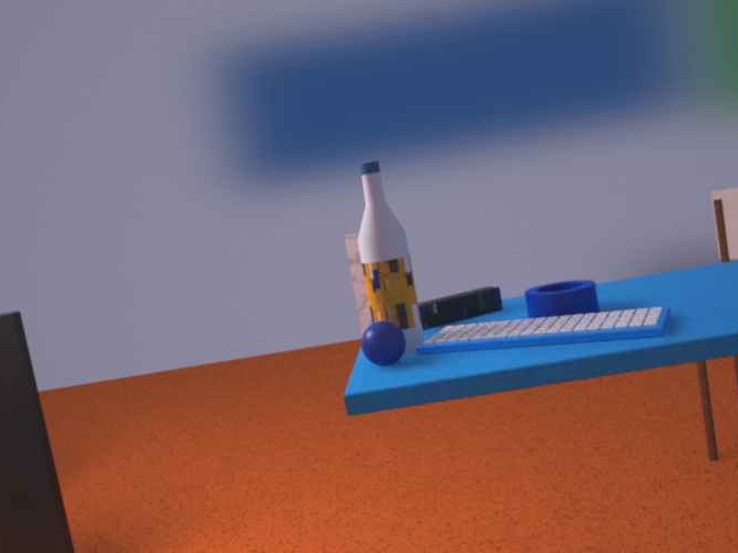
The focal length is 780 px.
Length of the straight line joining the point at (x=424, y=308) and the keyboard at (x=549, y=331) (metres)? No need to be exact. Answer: 0.3 meters
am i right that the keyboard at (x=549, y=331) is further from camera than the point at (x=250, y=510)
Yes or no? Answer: No
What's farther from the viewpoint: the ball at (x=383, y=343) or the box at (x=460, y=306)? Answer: The box
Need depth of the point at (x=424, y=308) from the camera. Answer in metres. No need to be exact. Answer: 1.4 meters
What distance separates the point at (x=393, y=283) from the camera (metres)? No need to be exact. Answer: 1.2 meters
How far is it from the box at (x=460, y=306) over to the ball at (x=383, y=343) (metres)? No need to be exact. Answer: 0.3 meters
